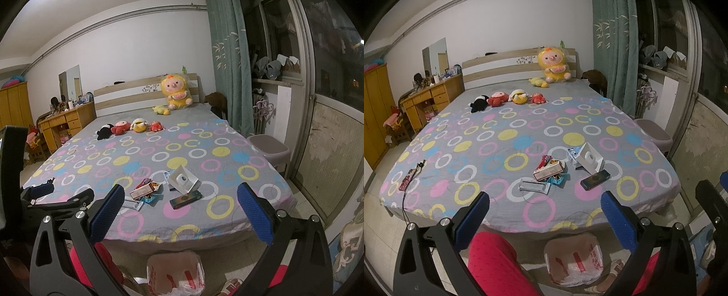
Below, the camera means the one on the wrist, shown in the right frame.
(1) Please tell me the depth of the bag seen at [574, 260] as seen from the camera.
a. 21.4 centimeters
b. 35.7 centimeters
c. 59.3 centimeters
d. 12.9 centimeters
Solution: c.
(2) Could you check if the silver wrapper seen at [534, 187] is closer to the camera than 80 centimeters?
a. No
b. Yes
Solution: b.
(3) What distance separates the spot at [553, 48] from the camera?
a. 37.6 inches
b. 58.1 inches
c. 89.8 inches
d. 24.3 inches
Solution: b.
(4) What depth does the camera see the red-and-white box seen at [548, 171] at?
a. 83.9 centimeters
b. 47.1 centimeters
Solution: b.
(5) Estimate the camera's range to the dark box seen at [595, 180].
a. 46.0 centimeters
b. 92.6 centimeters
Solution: a.
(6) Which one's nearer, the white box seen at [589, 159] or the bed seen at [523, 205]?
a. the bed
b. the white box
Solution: a.
